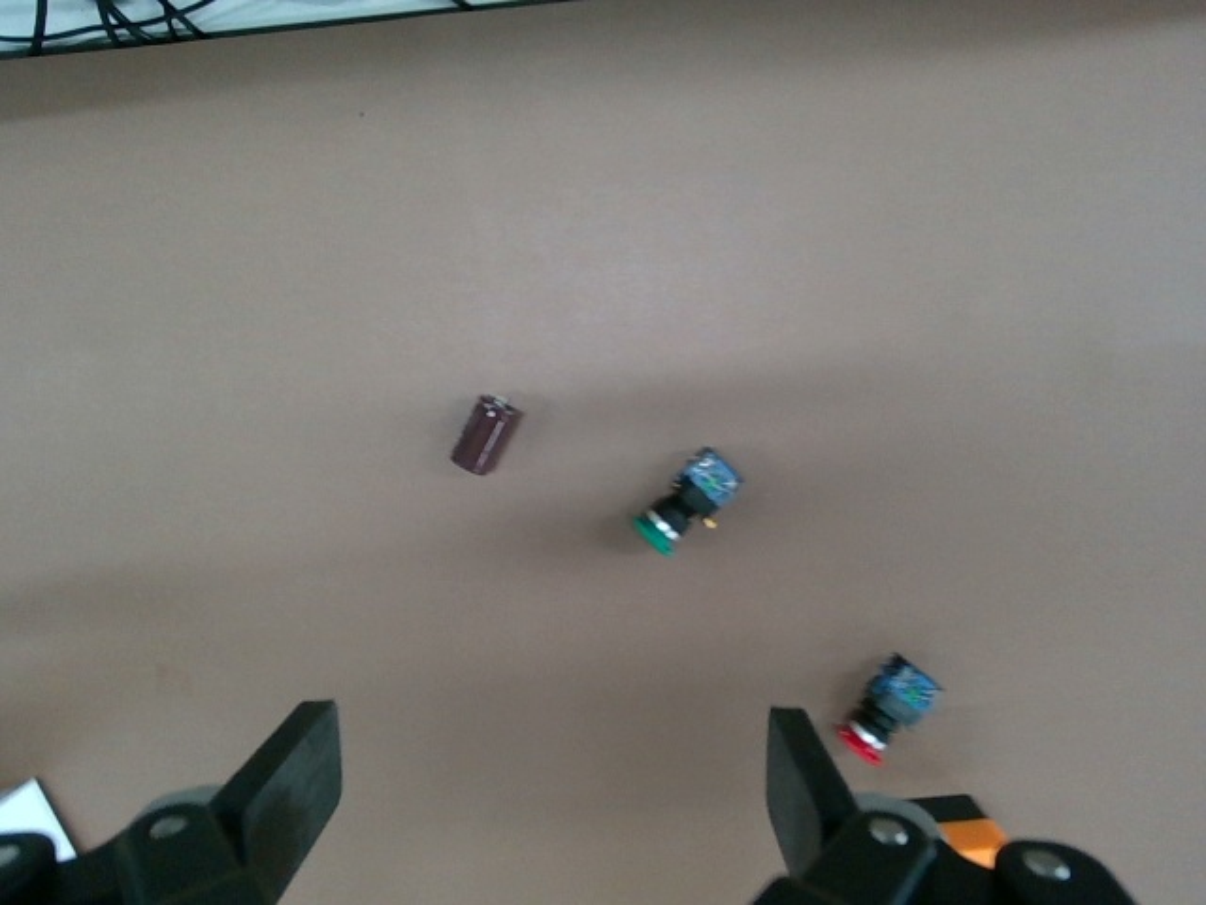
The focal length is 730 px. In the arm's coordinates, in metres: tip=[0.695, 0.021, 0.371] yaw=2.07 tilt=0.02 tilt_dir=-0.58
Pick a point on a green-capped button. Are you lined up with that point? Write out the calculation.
Green-capped button: at (683, 506)
Going straight down, the gripper lands at: (599, 471)
Error right in the image ≈ 0.060 m
Error up in the image ≈ -0.022 m
Image right, in the arm's axes = (cos(yaw), sin(yaw)) = (cos(2.07), sin(2.07)) = (-0.479, 0.878)
Image up, in the arm's axes = (-sin(yaw), cos(yaw)) = (-0.878, -0.479)
Move = error right · image right + error up · image up = 0.060 · (-0.479, 0.878) + (-0.022) · (-0.878, -0.479) = (-0.009, 0.063) m
Goal = tip + move = (0.695, 0.021) + (-0.009, 0.063) = (0.686, 0.084) m
Distance to move = √((-0.009)² + 0.063²) = 0.064 m
Lined up (within 0.02 m)? 0.064 ≥ 0.02, so no
